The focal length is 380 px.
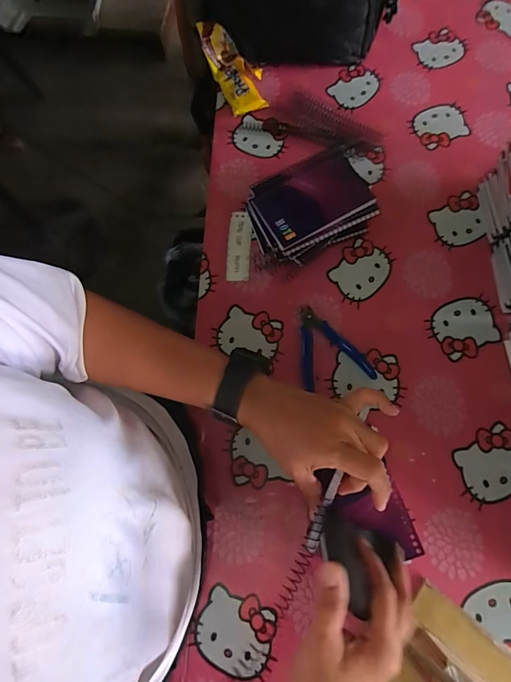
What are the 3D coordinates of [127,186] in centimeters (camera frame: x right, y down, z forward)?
(-53.2, -64.7, 159.3)

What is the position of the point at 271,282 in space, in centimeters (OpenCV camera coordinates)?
(2.2, -7.8, 49.9)

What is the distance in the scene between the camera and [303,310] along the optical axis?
1.600 ft

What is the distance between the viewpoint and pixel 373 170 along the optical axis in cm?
54.9

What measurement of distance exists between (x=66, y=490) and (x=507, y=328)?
1.644 ft

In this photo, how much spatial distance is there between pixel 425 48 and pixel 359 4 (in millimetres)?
144

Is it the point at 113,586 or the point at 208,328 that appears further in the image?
the point at 208,328

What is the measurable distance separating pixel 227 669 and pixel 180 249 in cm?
97.7

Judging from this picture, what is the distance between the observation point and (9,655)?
166 mm

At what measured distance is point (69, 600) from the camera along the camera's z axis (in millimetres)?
191

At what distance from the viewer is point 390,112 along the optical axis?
569 mm

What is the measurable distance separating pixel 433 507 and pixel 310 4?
683mm

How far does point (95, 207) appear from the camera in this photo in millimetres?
1532

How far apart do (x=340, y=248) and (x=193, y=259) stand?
728mm

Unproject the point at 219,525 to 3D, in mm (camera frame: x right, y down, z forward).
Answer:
(-39, 206, 424)

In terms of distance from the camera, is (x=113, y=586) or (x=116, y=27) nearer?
(x=113, y=586)

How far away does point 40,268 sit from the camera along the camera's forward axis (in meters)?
0.312

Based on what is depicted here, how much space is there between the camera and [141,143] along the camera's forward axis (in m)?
1.616

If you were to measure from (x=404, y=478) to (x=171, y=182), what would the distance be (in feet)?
4.772

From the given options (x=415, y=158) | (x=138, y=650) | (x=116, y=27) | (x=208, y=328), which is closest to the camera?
(x=138, y=650)

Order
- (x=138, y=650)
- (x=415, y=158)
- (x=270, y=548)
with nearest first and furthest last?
(x=138, y=650) → (x=270, y=548) → (x=415, y=158)

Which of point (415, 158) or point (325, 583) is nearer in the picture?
point (325, 583)

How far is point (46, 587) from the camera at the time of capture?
0.606 ft
